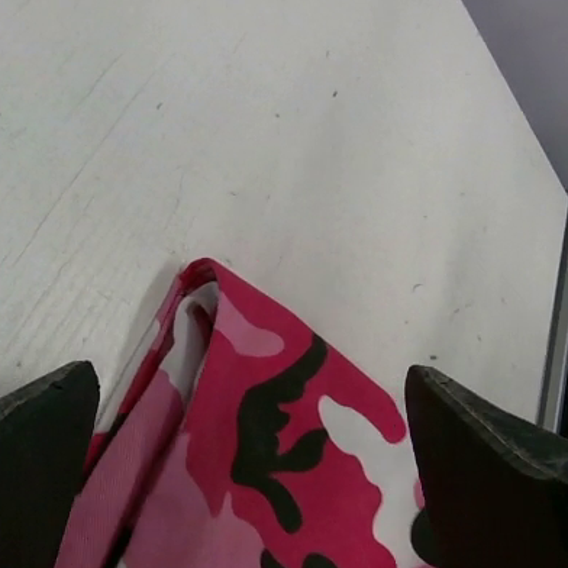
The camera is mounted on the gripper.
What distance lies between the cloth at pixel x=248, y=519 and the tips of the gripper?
~9.1 centimetres
